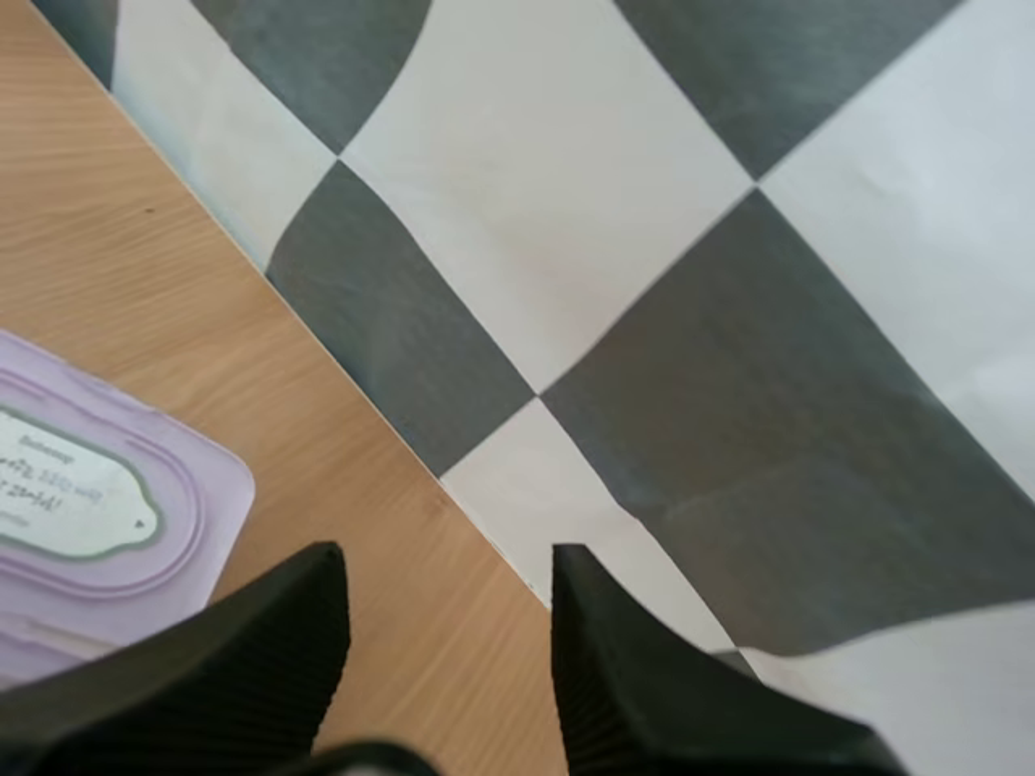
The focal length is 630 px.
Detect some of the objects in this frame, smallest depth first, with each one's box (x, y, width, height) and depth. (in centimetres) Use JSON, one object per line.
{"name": "purple plastic container", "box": [0, 331, 254, 356], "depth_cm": 18.2}
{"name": "checkered paper sheet", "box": [37, 0, 998, 776], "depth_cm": 20.6}

